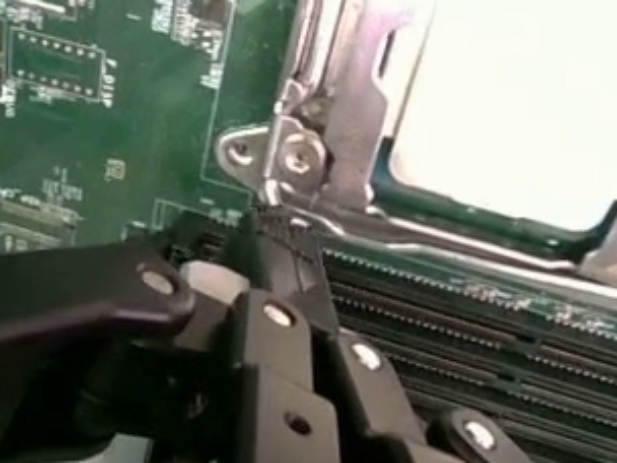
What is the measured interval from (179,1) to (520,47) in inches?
2.37

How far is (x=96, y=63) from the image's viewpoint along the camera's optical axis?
15.8 centimetres

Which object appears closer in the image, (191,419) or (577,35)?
(191,419)

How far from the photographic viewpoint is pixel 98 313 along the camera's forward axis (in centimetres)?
10.2

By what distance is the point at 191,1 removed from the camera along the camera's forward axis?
0.492 feet

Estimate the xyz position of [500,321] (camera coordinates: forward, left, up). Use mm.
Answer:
(167, -38, -18)

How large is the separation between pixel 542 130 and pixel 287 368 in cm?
6.4

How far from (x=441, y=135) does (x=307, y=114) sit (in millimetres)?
24

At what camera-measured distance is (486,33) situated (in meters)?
0.137

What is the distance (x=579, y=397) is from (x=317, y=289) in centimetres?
6.6

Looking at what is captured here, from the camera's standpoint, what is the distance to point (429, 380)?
0.176 metres

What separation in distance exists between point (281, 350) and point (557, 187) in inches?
2.45

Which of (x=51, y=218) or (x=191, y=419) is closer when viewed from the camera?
(x=191, y=419)

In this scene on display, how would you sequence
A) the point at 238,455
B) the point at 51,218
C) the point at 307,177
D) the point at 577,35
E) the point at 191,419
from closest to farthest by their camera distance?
the point at 238,455 < the point at 191,419 < the point at 577,35 < the point at 307,177 < the point at 51,218

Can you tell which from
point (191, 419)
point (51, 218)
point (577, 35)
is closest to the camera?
point (191, 419)

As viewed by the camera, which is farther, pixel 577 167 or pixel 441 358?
pixel 441 358

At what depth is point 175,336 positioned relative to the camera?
114 mm

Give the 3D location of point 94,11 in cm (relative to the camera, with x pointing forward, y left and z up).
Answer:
(15.4, 4.1, 4.2)

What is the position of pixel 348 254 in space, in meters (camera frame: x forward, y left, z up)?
(0.166, -0.008, -0.005)

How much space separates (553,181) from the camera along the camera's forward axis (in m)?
0.146

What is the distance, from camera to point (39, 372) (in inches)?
3.91

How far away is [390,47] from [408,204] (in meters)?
0.030

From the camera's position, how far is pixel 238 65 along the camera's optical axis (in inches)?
6.06
